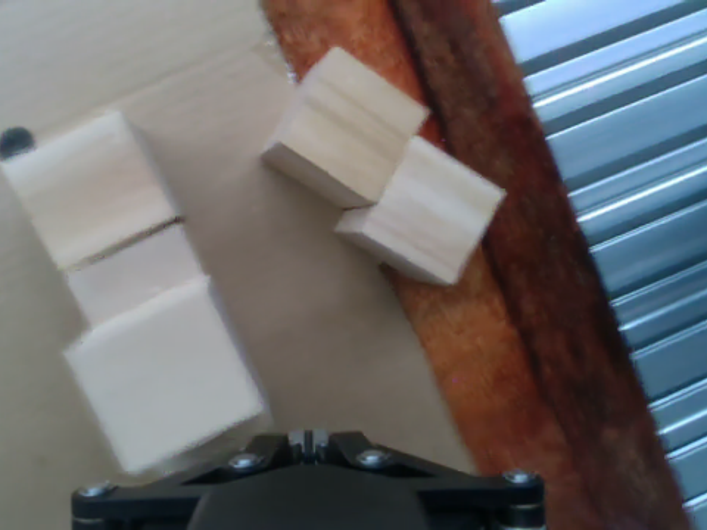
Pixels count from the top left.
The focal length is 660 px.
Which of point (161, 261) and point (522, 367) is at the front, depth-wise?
point (161, 261)
